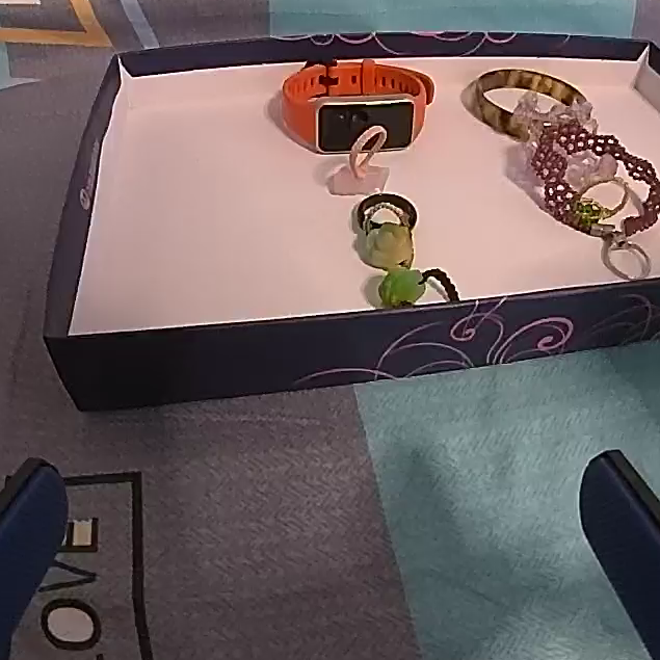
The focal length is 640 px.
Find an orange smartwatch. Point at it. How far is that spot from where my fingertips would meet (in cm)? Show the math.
Where the fingertips would meet: pixel (321, 447), depth ~ 13.1 cm
Orange smartwatch: pixel (324, 124), depth ~ 26.2 cm
Forward = object depth - fingertip depth = 26.2 - 13.1 = 13.1 cm
Right of the fingertips ~ 0.1 cm
Down from the fingertips ~ -10.0 cm
Distance = sqrt(forward**2 + right**2 + down**2) = sqrt(13.1**2 + 0.1**2 + (-10.0)**2) = 16.5 cm
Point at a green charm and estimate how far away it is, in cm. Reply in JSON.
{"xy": [399, 288], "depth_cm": 20.0}
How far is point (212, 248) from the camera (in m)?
0.23
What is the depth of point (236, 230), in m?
0.23
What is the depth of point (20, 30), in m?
0.34
